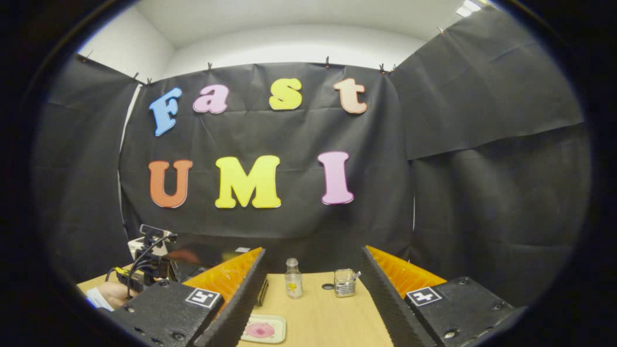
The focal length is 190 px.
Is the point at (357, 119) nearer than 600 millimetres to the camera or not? No
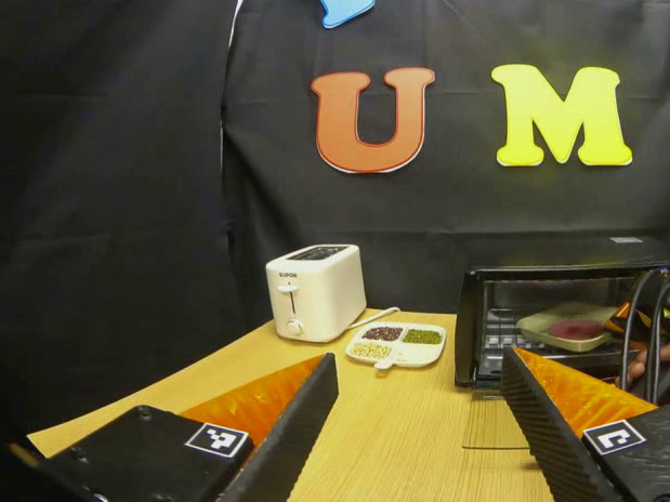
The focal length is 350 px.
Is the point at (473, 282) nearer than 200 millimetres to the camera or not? No
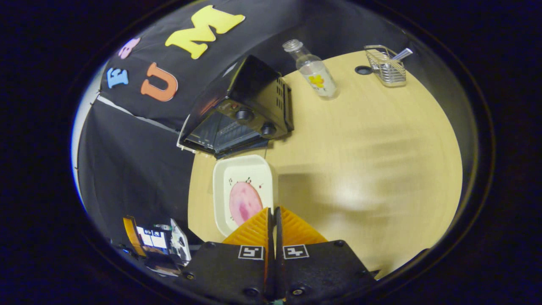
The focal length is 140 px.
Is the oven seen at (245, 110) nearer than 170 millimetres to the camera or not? No
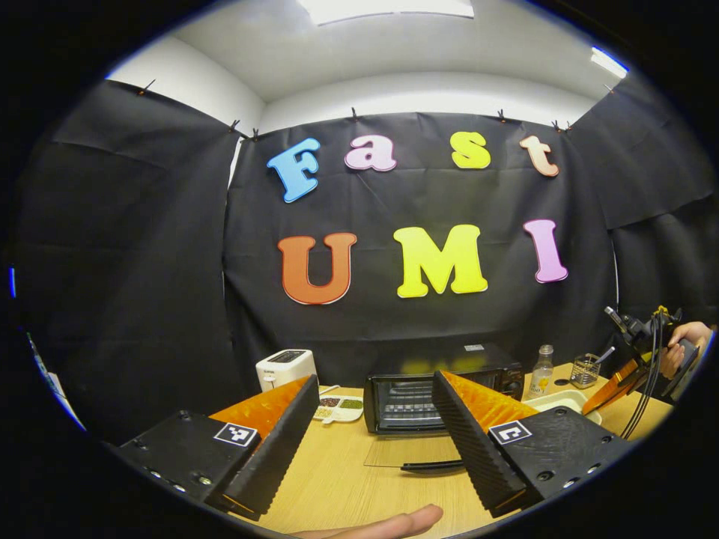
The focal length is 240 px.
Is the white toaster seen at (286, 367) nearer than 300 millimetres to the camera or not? No
